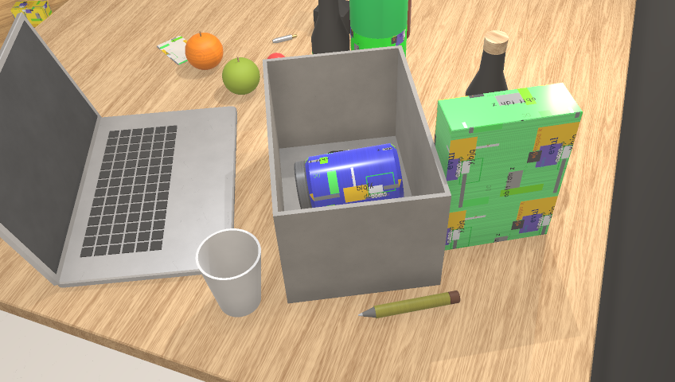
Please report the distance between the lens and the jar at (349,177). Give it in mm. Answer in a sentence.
The jar at (349,177) sits 834 mm from the camera.
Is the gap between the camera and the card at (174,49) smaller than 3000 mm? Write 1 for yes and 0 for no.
1
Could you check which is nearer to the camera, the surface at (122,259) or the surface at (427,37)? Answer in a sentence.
Of the surface at (122,259) and the surface at (427,37), the one in front from the camera's view is the surface at (122,259).
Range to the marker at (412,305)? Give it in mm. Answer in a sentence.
The distance from the camera to the marker at (412,305) comes out to 813 mm.
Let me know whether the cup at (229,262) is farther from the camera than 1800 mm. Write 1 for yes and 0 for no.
0
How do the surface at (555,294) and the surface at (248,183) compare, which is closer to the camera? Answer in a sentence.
Of the surface at (555,294) and the surface at (248,183), the lower depth value goes to the surface at (555,294).
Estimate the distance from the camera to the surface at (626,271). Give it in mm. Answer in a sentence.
The distance from the camera to the surface at (626,271) comes out to 776 mm.
